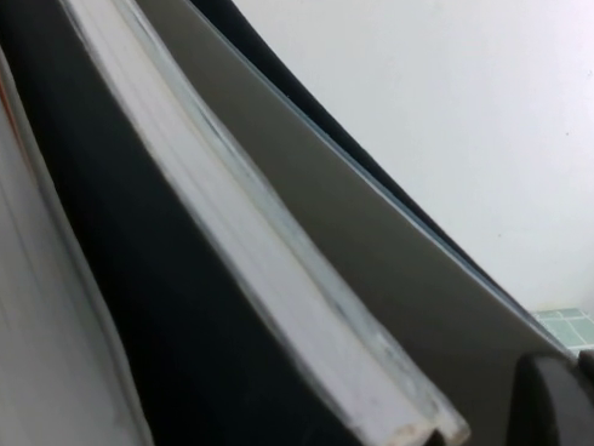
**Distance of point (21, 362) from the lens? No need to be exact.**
0.10 meters.

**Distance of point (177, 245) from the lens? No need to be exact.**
0.11 meters.

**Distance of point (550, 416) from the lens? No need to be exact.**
0.09 meters.

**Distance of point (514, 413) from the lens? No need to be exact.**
0.12 meters.

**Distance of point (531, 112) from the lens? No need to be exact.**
0.50 meters.

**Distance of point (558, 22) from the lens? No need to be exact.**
0.45 meters.

